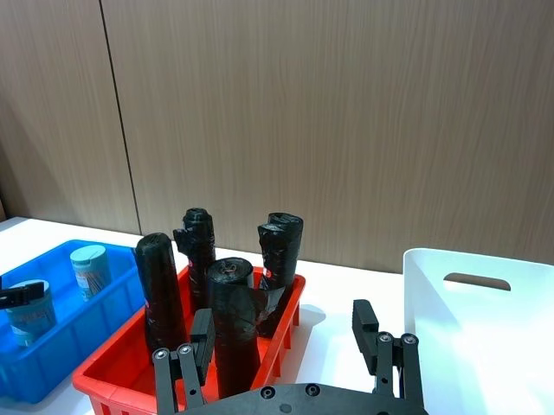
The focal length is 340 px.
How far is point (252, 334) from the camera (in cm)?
33.5
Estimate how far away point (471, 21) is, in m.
0.45
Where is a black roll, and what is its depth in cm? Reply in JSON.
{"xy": [154, 259], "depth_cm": 36.2}
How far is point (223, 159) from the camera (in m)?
0.64
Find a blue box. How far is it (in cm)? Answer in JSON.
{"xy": [33, 369], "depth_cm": 35.5}
